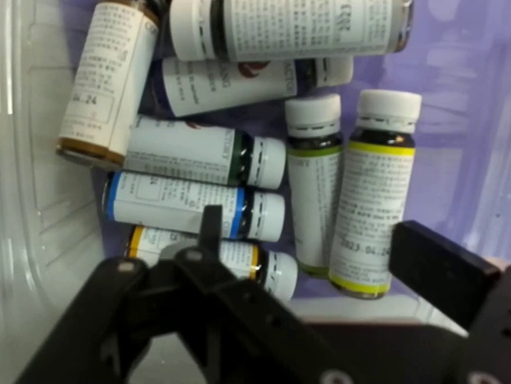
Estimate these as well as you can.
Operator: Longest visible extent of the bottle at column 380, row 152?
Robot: 8.1cm
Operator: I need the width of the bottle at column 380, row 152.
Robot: 2.4cm
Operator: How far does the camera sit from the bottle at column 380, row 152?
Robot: 15.1cm
